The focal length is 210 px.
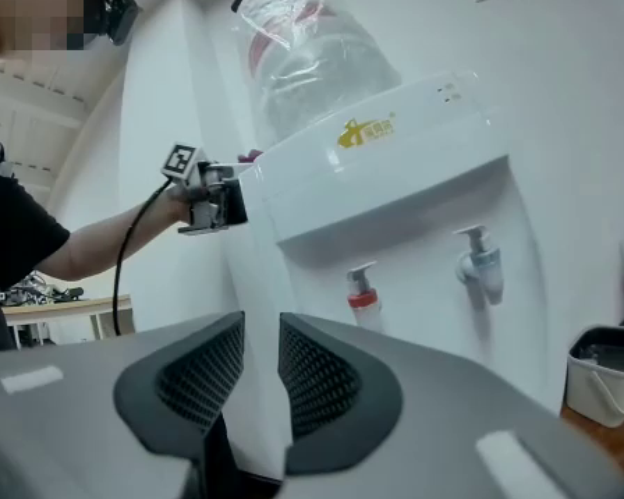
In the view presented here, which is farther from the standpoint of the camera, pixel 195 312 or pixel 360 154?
pixel 195 312

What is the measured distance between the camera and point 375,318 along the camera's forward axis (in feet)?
0.594

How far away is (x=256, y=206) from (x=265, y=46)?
0.297 meters

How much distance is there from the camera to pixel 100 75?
971mm

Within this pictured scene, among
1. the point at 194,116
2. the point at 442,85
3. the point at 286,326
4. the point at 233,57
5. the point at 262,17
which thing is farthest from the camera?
the point at 233,57

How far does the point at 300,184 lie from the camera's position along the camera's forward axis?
0.668 ft

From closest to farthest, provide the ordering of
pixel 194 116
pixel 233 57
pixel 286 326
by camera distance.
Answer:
pixel 286 326
pixel 194 116
pixel 233 57

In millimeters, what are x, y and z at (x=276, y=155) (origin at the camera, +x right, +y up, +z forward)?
(-36, 102, 211)

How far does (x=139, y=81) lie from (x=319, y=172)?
1.196m

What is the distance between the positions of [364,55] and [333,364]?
1.220 ft

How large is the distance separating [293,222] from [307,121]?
0.168 metres

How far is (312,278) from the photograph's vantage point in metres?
0.232

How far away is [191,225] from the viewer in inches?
11.99

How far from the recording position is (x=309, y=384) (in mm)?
87

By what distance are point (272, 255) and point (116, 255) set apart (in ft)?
1.011

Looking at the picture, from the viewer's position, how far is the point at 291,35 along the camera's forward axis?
0.224m

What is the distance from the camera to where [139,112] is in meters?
0.598

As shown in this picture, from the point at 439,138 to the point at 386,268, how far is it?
134 millimetres

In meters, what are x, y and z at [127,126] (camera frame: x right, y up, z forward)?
(-0.850, 0.561, 0.630)

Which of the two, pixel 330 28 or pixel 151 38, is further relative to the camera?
pixel 151 38

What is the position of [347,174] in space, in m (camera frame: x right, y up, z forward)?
(0.035, 0.068, 0.191)

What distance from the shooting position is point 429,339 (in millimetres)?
212

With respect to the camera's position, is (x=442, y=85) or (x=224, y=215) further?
(x=224, y=215)
